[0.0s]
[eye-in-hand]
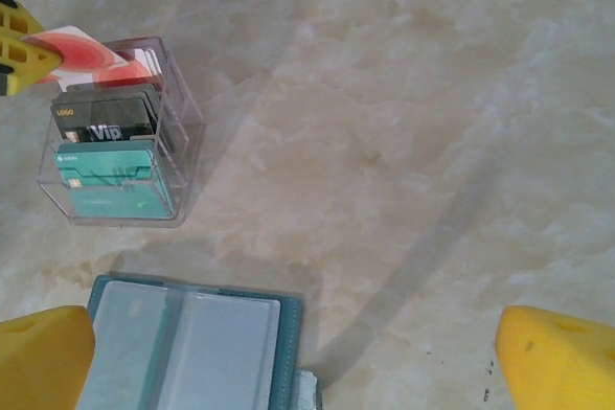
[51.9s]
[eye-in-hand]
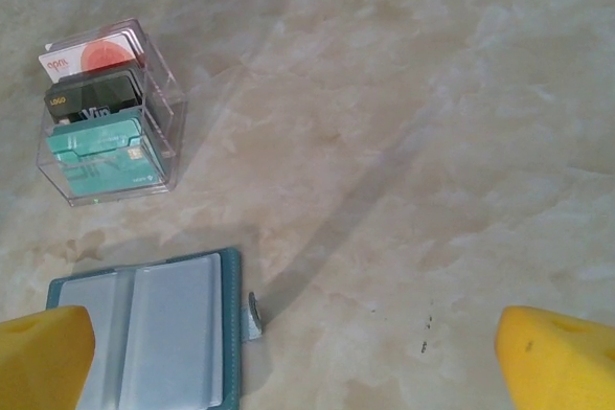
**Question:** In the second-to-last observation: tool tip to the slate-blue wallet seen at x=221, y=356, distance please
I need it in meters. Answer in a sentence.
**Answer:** Measured at the fingertips, my distance to the slate-blue wallet seen at x=221, y=356 is 0.182 meters.

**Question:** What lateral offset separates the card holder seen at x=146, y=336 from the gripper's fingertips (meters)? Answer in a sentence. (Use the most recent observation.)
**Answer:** The left/right displacement of the card holder seen at x=146, y=336 relative to the tool tip is 0.098 meters to the left.

